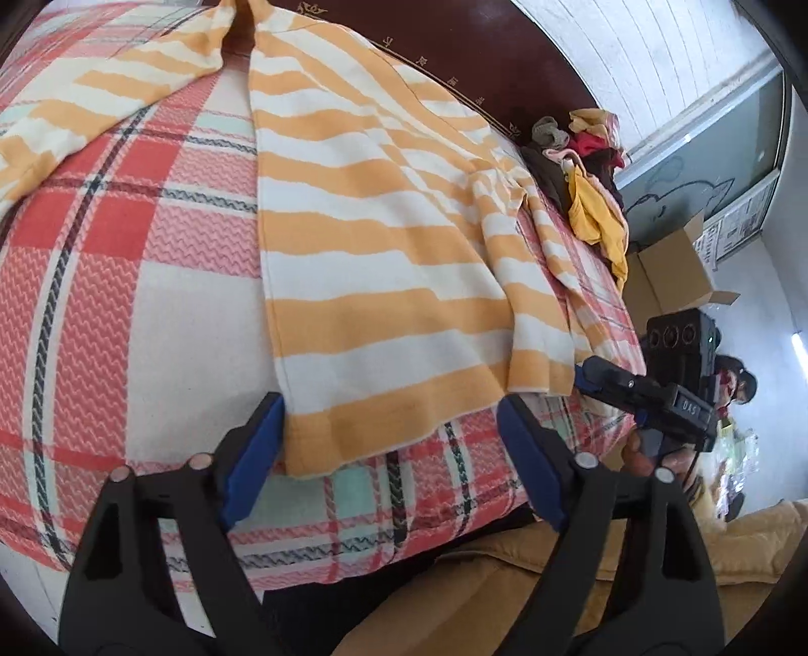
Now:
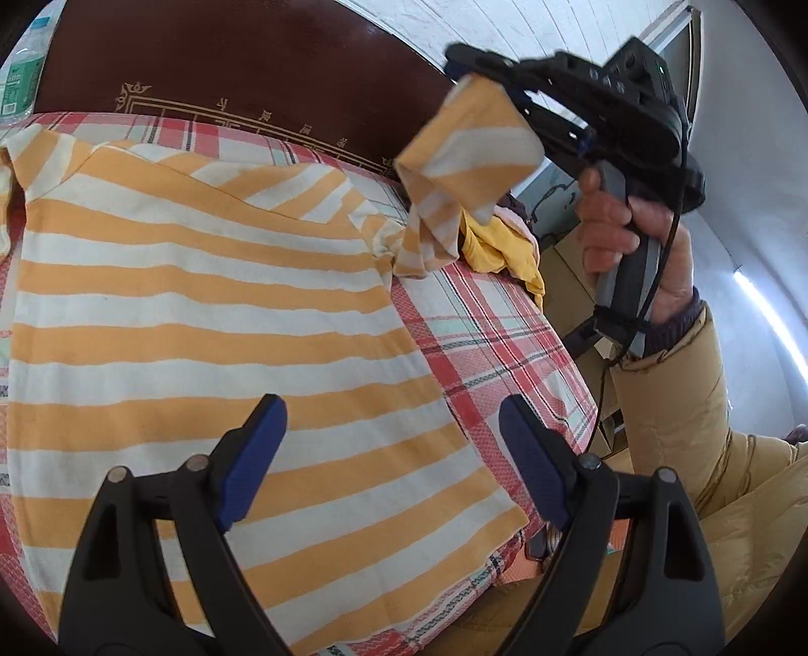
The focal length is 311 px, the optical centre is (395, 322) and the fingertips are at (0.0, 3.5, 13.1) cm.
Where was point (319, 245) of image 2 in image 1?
[476, 157]
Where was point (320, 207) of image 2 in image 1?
[472, 134]
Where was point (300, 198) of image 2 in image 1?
[461, 119]
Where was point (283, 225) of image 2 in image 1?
[452, 133]
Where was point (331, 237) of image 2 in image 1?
[483, 157]
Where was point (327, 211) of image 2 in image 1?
[477, 139]
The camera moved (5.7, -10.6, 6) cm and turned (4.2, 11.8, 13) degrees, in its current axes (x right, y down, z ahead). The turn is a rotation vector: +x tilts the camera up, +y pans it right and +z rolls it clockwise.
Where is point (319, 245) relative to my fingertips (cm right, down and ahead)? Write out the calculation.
In image 1: (476, 157)
Lens distortion: too large to triangulate
Depth ≈ 28.5 cm
Right of the camera ≈ -7.2 cm
Down from the camera ≈ -7.3 cm
From the fingertips = (right, down, depth) - fingertips = (-7.2, -7.3, 28.5) - (0.0, 3.5, 13.1) = (-7.2, -10.8, 15.4) cm
Would the fingertips close on that exact spot? no
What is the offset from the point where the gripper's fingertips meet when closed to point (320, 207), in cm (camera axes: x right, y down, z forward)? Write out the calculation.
In image 1: (472, 134)
Lens distortion: too large to triangulate
Depth ≈ 31.9 cm
Right of the camera ≈ -8.1 cm
Down from the camera ≈ -12.6 cm
From the fingertips = (right, down, depth) - fingertips = (-8.1, -12.6, 31.9) - (0.0, 3.5, 13.1) = (-8.1, -16.1, 18.8) cm
Would the fingertips close on that exact spot? no
